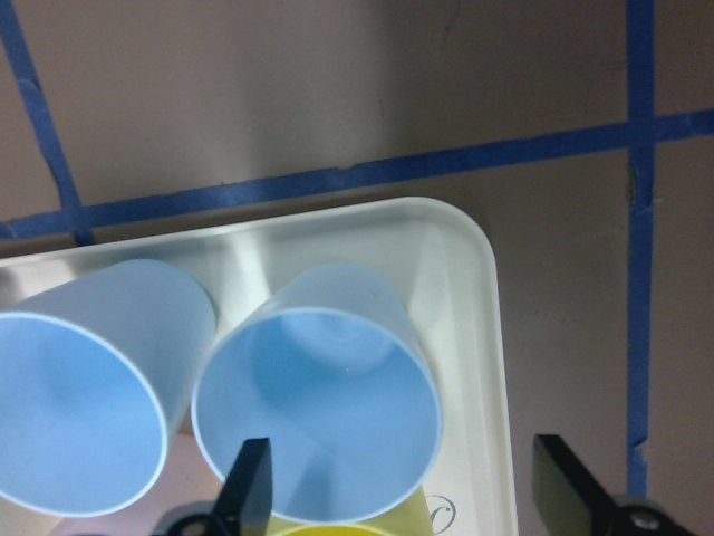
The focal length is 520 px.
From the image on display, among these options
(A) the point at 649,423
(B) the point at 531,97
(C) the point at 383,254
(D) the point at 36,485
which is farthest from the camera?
(A) the point at 649,423

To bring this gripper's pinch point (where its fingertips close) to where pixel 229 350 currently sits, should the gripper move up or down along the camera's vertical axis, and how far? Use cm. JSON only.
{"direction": "up", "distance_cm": 3.1}

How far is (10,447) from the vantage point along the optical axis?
0.18m

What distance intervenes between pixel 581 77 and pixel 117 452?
225 millimetres

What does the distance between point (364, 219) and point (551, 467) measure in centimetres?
12.3

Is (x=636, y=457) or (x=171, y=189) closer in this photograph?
(x=171, y=189)

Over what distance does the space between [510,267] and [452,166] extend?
5.2cm

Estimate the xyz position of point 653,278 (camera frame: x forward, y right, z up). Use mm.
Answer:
(226, 128, -4)

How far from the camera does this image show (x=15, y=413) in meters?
0.18

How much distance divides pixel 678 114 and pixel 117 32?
8.77 inches

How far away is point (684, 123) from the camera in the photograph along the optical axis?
0.668ft

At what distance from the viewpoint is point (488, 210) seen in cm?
22.0

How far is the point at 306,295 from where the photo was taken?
0.625 feet

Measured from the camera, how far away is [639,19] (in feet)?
0.63

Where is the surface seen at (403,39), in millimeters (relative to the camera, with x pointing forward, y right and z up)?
(199, 17, 88)

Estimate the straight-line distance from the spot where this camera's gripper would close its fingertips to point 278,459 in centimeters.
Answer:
4.8

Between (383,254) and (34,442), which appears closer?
(34,442)

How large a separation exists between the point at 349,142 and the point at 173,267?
0.311ft

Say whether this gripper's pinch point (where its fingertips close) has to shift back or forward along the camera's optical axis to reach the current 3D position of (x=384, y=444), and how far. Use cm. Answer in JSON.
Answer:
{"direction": "forward", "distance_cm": 2.6}

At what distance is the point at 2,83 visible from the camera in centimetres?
21.1

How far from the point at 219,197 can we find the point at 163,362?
0.08m

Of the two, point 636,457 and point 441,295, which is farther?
point 636,457

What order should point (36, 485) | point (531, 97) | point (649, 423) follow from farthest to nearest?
point (649, 423) > point (531, 97) > point (36, 485)

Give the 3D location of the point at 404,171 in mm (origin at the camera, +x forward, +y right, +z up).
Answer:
(216, 18, 41)

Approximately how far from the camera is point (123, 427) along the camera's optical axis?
0.20 m

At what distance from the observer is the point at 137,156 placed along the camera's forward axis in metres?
0.22

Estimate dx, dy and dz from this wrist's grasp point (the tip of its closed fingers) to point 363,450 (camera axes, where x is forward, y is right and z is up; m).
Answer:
(0.027, -0.011, -0.008)
